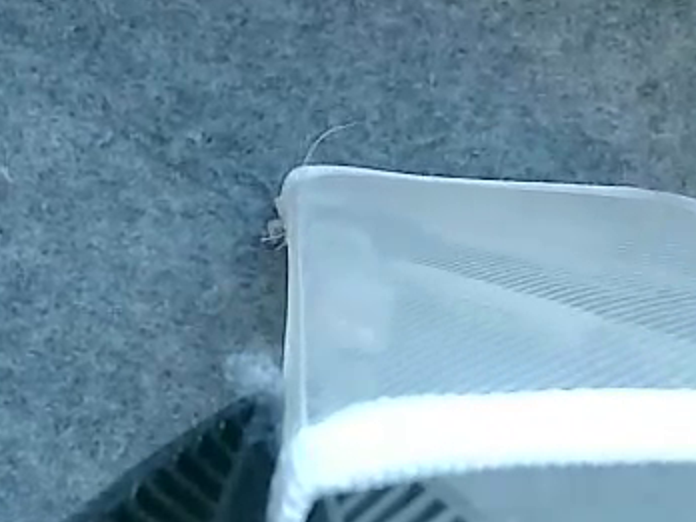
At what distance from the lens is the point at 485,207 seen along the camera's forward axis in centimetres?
28.4

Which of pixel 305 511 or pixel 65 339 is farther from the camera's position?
pixel 65 339

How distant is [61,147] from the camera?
28.8 centimetres

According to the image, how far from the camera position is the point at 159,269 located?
284mm

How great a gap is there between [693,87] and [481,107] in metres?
0.072

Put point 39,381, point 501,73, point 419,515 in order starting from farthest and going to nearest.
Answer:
point 501,73 → point 39,381 → point 419,515

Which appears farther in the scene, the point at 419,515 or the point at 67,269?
the point at 67,269

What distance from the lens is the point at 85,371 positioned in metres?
0.278

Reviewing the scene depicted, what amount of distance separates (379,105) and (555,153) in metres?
0.060

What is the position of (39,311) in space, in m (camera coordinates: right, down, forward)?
(-0.097, 0.016, 0.279)

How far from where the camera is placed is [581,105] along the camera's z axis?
304mm

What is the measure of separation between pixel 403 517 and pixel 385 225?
0.165 metres

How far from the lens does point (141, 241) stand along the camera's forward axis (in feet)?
0.936

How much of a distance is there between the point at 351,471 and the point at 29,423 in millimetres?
195

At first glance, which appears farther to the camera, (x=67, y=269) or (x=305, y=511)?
(x=67, y=269)

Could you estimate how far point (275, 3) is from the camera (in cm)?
30.1

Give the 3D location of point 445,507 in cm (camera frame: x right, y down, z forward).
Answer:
(1.2, 3.0, 10.9)

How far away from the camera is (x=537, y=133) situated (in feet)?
0.988

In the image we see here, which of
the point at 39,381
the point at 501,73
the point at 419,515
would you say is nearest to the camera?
the point at 419,515

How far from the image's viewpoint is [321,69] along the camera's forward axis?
0.979 ft

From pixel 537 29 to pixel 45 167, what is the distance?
0.168 metres

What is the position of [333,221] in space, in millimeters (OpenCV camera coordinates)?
(-4, -12, 266)

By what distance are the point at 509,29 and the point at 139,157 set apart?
13.0 centimetres
